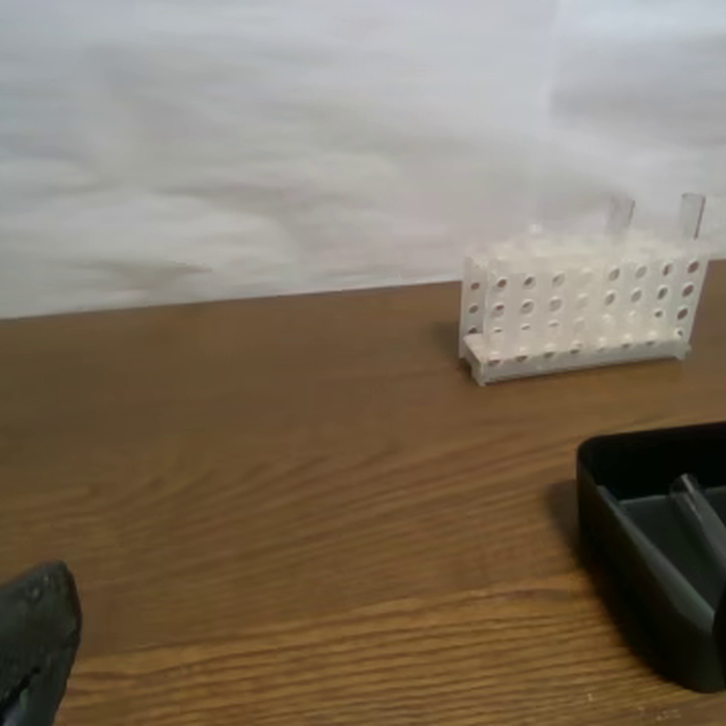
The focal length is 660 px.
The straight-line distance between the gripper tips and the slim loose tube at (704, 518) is 31.0 centimetres.
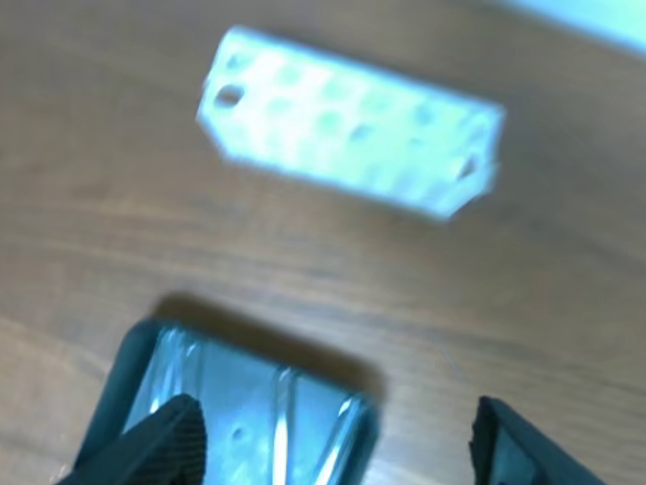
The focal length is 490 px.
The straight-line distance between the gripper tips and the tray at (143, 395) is 29.9 centimetres.
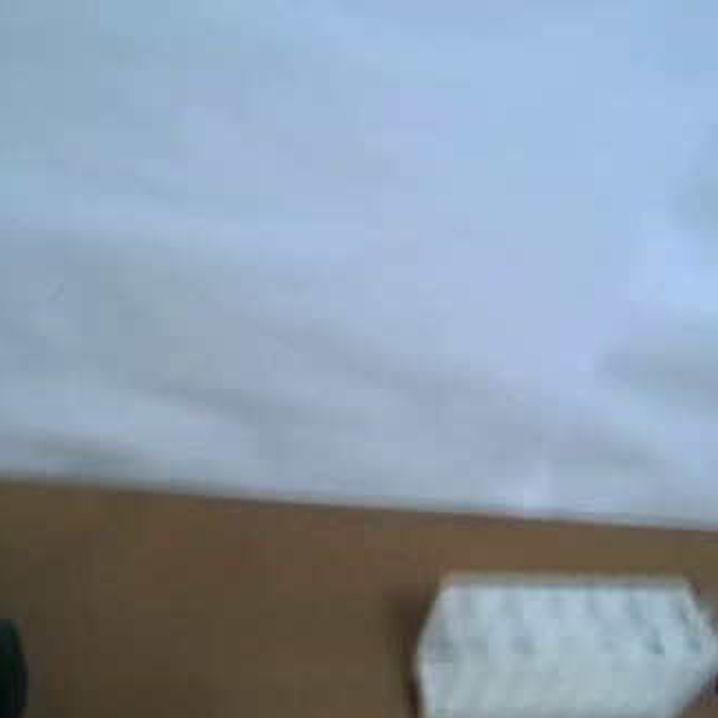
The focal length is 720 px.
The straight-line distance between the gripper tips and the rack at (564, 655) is 37.3 centimetres.
